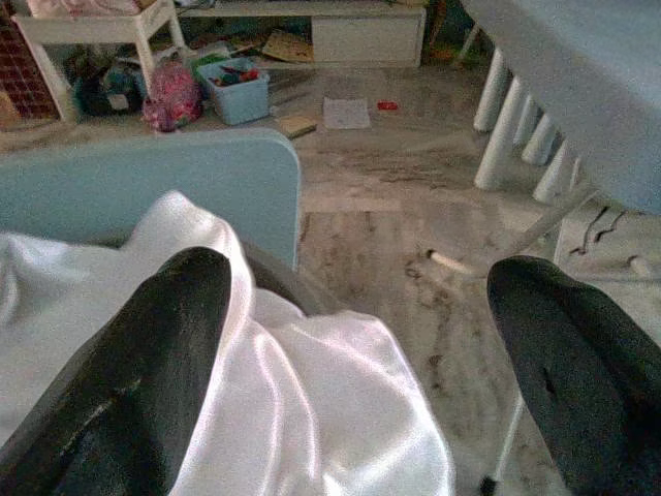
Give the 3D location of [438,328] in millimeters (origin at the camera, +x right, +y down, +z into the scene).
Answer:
(225, 180, 941)

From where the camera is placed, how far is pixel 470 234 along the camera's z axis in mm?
1158

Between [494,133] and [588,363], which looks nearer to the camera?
[588,363]

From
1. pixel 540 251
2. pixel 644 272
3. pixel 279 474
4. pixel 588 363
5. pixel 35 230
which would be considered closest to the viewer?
pixel 588 363

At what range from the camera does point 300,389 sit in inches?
7.29

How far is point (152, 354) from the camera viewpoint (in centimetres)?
6.3

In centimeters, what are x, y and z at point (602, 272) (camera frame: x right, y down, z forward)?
(66.8, 6.3, 106.5)

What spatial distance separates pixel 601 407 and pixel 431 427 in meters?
0.14

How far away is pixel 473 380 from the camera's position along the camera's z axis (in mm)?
857

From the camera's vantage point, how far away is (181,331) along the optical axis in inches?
2.82

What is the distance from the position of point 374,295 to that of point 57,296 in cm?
81.5

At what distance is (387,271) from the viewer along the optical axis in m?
1.06

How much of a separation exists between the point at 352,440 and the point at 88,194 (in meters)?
0.29

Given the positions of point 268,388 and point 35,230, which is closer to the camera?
point 268,388

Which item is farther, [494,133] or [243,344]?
[494,133]

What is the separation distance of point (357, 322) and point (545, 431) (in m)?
0.15

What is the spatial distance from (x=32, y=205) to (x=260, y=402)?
286 millimetres

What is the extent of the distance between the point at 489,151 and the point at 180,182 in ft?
3.58

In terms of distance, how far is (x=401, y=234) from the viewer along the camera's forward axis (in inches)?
45.45

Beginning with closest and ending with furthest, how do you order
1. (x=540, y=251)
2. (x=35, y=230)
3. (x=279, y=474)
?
(x=279, y=474)
(x=35, y=230)
(x=540, y=251)

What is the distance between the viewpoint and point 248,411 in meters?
0.17

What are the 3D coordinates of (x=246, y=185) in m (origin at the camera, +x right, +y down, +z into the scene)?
(-0.079, -0.054, 0.371)

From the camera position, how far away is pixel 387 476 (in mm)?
168
